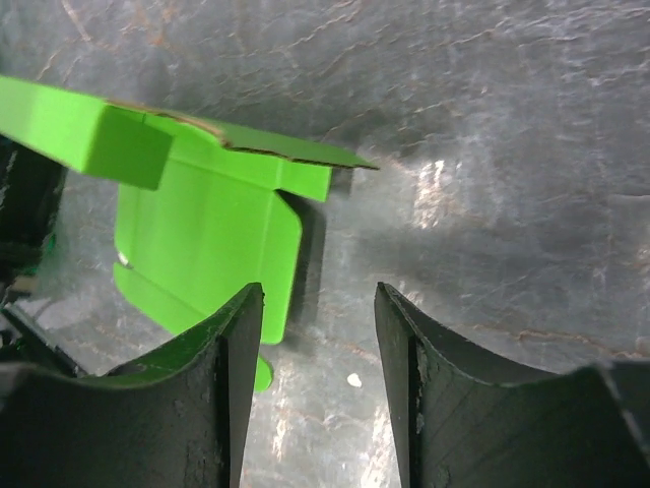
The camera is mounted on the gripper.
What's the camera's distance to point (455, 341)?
From the lens, point (455, 341) is about 9.2 centimetres away.
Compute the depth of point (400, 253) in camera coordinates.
The distance between the lens and point (400, 253) is 16.2 centimetres.
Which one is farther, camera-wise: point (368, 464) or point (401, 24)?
Between point (368, 464) and point (401, 24), the more distant from the lens is point (368, 464).
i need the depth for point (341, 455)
From the viewpoint of this photo, point (341, 455) is 20.4 centimetres away.
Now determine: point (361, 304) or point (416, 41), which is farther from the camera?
Of point (361, 304) and point (416, 41), the more remote from the camera is point (361, 304).
